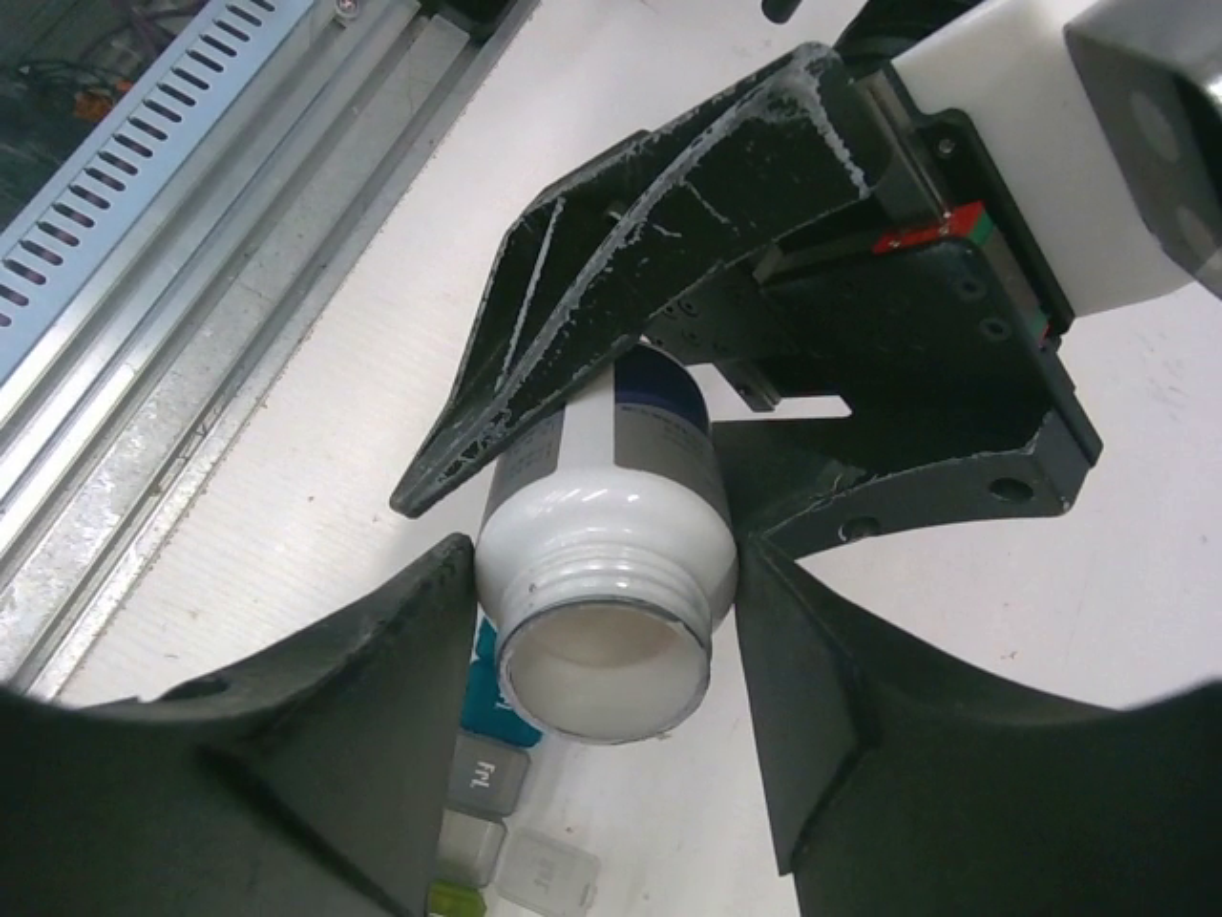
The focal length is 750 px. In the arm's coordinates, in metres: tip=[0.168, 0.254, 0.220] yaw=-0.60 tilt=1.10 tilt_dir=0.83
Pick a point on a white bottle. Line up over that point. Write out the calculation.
White bottle: at (604, 554)
Going straight down, the gripper lands at: (488, 588)
Error right in the image ≈ -0.008 m (measured parallel to the ground, though from here the point appears right of the landing spot)
Error up in the image ≈ -0.003 m
Image right, in the arm's axes = (cos(yaw), sin(yaw)) = (cos(-0.60), sin(-0.60)) = (0.825, -0.565)
Image up, in the arm's axes = (-sin(yaw), cos(yaw)) = (0.565, 0.825)
Move = error right × image right + error up × image up = -0.008 × (0.825, -0.565) + (-0.003) × (0.565, 0.825) = (-0.008, 0.002) m
New position = tip + move = (0.168, 0.254) + (-0.008, 0.002) = (0.160, 0.256) m
Distance to move = √((-0.008)² + 0.002²) = 0.008 m
Lined up to begin with (within 0.02 m)? 0.008 < 0.02, so yes
